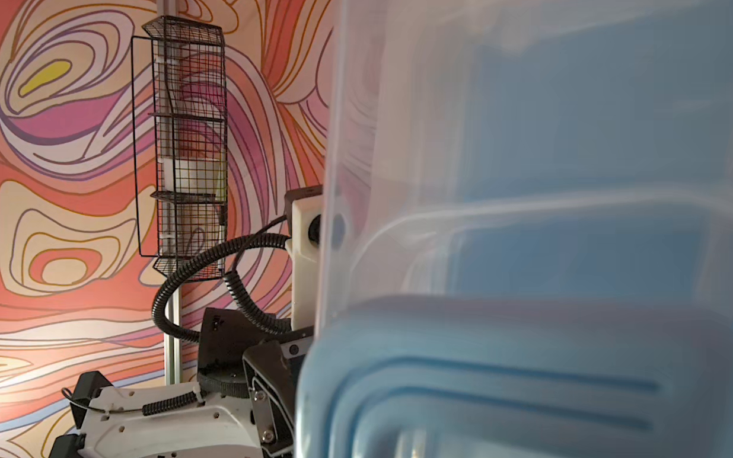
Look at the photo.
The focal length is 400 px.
So how far is the spot at (12, 358) from the spot at (145, 443)? (in cm)
Answer: 61.3 cm
Where along the depth axis is the spot at (28, 320), counting from the camera? (in cm)
Answer: 69.5 cm
Could you estimate how far the spot at (70, 236) is from the camera? (in cm)
Answer: 69.7 cm
From where this photo was taken, how far away is the spot at (12, 358)? (in cm)
Answer: 69.7 cm
